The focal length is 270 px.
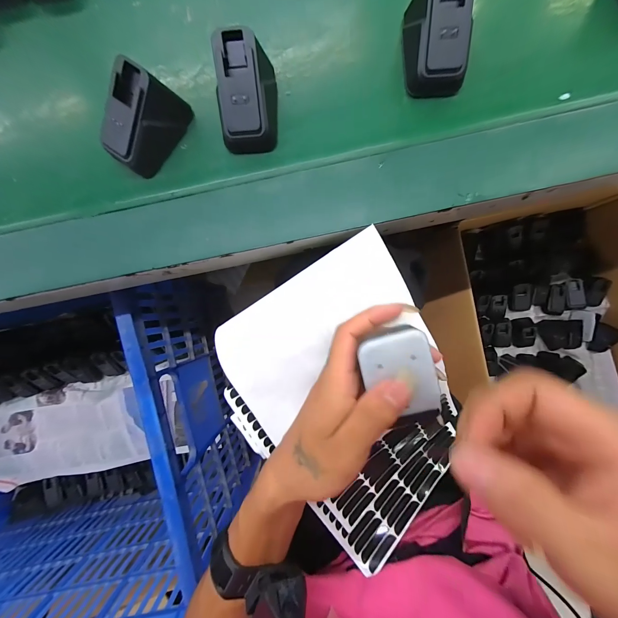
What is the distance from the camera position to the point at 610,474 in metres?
0.110

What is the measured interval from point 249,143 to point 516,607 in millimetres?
412

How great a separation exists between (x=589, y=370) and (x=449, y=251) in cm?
46.6

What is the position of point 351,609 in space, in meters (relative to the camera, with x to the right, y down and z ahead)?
(0.038, 0.269, 0.245)

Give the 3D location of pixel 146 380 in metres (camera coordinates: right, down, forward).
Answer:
(-0.187, 0.083, 0.315)

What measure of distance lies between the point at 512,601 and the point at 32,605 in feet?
2.066

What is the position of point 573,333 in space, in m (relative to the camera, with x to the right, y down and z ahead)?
(0.583, 0.054, 0.605)

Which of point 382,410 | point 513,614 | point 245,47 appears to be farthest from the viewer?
point 513,614

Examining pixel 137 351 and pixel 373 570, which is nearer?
pixel 373 570

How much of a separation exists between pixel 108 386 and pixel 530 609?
0.674 meters

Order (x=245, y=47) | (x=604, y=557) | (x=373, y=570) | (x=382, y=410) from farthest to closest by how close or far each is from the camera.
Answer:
(x=373, y=570)
(x=245, y=47)
(x=382, y=410)
(x=604, y=557)

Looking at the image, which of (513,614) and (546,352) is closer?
(513,614)

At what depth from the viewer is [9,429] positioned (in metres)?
0.547

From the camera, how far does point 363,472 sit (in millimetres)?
284

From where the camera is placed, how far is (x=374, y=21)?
0.217 m

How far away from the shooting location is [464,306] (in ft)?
1.762

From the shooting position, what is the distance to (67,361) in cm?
52.3

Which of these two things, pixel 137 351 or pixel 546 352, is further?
pixel 546 352

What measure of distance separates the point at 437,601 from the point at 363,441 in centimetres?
19.2

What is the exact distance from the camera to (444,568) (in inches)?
9.67

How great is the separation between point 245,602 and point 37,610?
1.365 ft

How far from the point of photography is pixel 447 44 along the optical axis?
190 millimetres

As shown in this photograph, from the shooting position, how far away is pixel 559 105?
0.700ft
